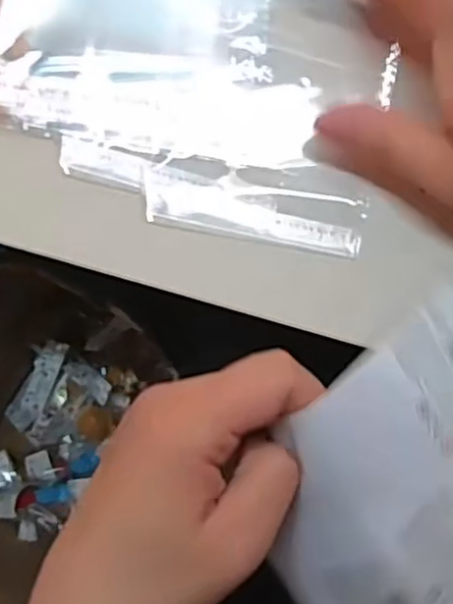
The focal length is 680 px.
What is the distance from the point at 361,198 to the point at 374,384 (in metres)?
0.09

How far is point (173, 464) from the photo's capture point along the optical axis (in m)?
0.22

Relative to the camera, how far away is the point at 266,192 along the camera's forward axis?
0.30 m

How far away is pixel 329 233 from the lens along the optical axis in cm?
29.4

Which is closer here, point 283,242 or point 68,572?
point 68,572

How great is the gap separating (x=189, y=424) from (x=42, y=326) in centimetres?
83.4

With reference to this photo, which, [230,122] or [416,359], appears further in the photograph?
[230,122]

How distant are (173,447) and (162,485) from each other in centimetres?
1.3

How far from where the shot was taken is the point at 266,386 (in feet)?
0.74

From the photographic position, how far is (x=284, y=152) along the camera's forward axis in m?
0.30

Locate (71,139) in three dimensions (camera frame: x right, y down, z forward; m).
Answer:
(-0.064, -0.067, 0.301)

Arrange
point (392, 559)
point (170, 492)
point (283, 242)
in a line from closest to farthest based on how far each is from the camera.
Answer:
point (170, 492)
point (392, 559)
point (283, 242)

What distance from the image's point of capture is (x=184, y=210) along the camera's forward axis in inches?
11.58

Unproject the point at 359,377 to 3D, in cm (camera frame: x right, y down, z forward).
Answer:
(4.8, 2.7, 23.9)

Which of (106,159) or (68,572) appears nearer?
(68,572)

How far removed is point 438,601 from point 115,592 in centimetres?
12.1

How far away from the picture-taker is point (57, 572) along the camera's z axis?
24.5cm

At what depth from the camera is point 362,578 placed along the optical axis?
24.9cm

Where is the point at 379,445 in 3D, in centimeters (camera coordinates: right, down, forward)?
(5.6, 5.3, 24.1)

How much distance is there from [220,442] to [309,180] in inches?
5.07

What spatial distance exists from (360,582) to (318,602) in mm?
24

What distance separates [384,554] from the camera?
24.3 centimetres

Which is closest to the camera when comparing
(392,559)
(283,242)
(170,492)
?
(170,492)
